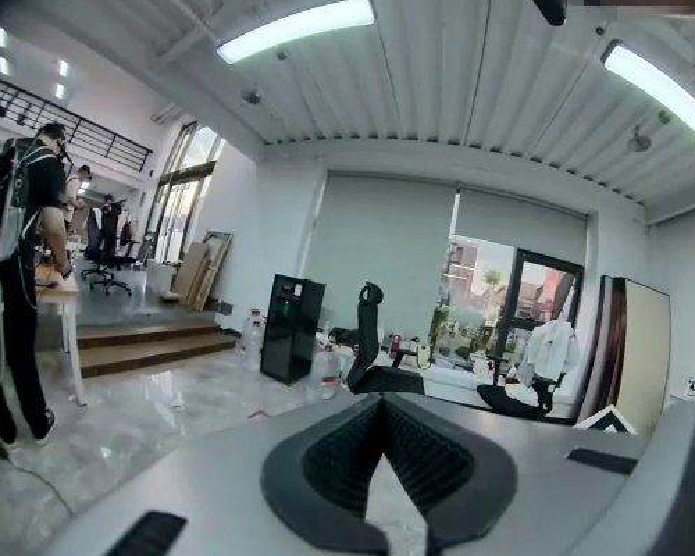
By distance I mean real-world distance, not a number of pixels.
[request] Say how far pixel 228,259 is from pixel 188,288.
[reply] 0.79m
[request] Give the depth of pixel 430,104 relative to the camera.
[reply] 1.62m
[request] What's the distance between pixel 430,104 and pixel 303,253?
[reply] 2.25m
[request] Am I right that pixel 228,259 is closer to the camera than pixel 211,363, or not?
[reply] No
